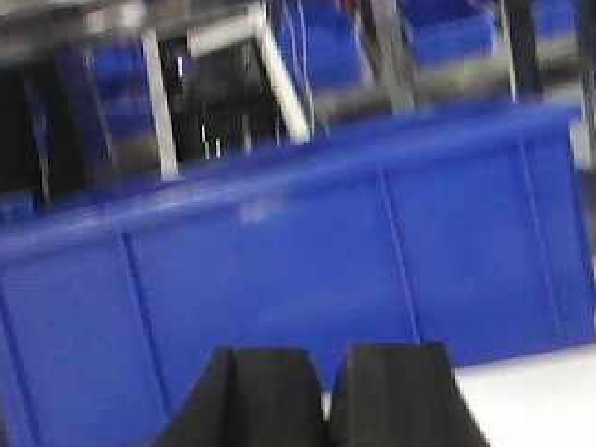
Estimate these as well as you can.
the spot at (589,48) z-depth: 119.5cm
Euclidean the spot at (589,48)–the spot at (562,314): 67.0cm
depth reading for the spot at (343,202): 62.0cm
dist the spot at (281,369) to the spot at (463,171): 51.9cm
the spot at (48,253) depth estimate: 63.8cm
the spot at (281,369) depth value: 11.1cm
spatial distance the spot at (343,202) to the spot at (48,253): 20.8cm
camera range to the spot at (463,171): 61.5cm
